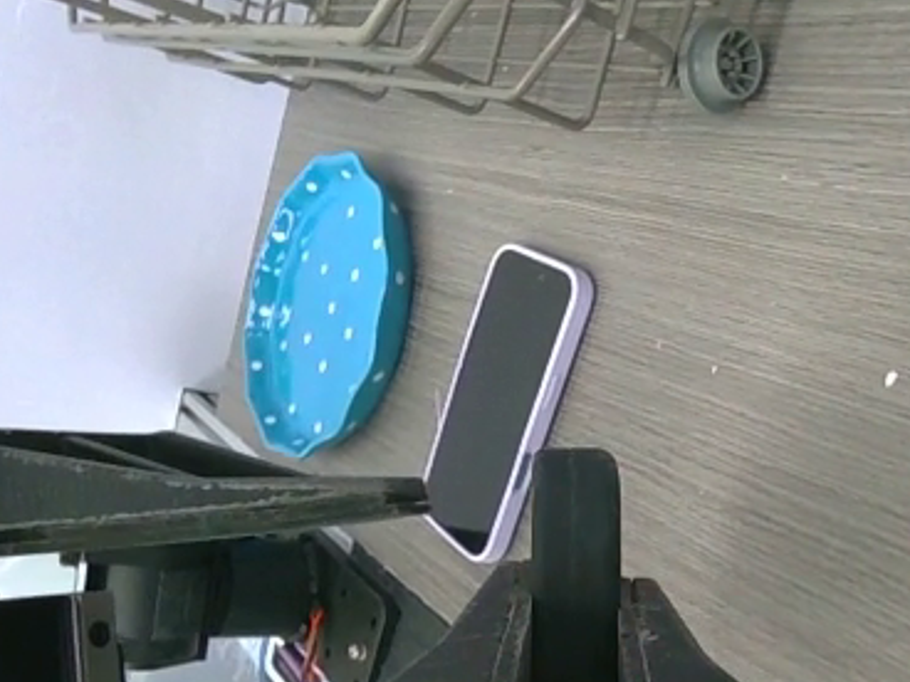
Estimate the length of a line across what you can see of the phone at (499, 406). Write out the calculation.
Physical span ~ 15.0 cm
Edge pixels: (452, 542), (551, 257)
Span in the image = sqrt((551 - 452)**2 + (542 - 257)**2) = 302 px
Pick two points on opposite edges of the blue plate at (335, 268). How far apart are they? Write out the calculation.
Physical span ~ 18.8 cm
Edge pixels: (308, 453), (350, 154)
Span in the image = sqrt((350 - 308)**2 + (453 - 154)**2) = 302 px
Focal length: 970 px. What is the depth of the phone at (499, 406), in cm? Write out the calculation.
Depth = focal length * physical span / span in the image = 970 * 15.0 / 302 = 48.2 cm
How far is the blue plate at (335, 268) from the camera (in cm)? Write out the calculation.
Depth = focal length * physical span / span in the image = 970 * 18.8 / 302 = 60.4 cm
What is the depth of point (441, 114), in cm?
56.3
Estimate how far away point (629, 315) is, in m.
0.43
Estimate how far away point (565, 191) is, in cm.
47.0
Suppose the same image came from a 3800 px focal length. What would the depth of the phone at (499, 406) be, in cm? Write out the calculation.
Depth = focal length * physical span / span in the image = 3800 * 15.0 / 302 = 188.7 cm
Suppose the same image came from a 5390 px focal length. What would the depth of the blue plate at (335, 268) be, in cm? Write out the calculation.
Depth = focal length * physical span / span in the image = 5390 * 18.8 / 302 = 335.5 cm
